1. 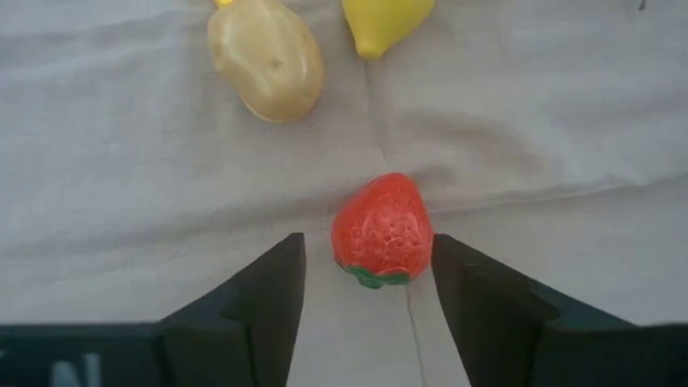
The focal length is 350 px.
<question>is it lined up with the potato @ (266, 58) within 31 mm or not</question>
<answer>No.</answer>
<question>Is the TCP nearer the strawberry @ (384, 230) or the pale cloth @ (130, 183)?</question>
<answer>The strawberry.</answer>
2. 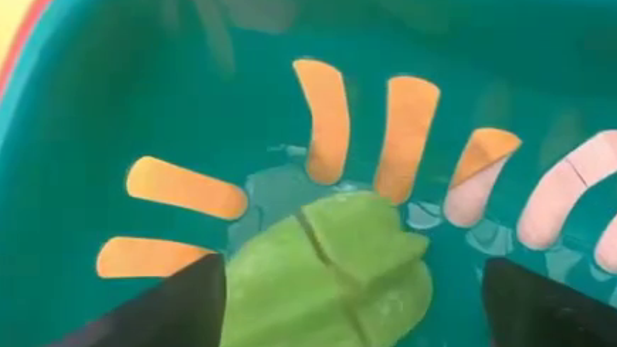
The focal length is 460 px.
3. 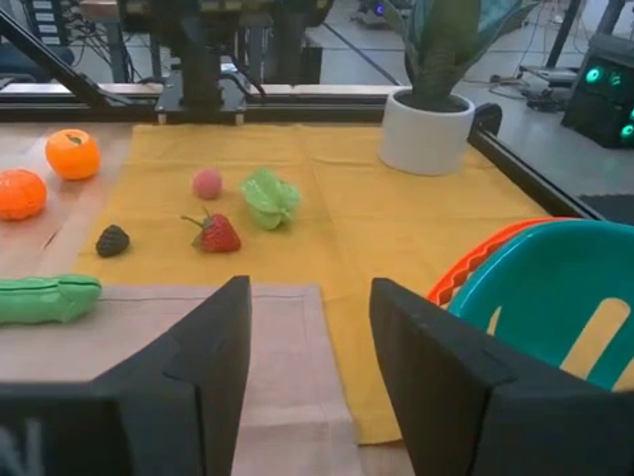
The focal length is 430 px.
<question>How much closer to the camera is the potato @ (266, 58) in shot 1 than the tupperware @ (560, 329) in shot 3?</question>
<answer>119 mm.</answer>
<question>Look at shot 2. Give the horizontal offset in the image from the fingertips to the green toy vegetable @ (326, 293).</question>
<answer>5 mm to the left.</answer>
